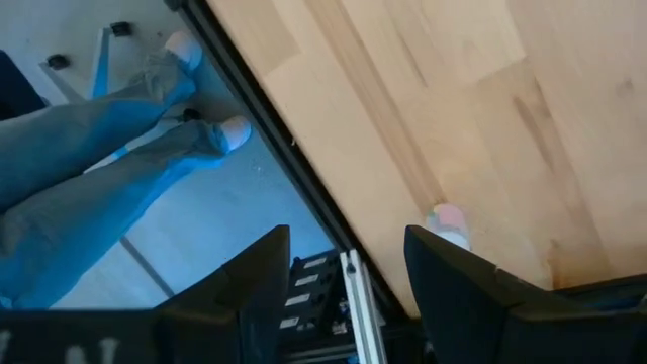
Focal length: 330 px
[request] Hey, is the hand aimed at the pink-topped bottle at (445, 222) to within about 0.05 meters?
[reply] No.
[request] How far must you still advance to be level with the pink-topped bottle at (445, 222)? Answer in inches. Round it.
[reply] Approximately 6 inches.
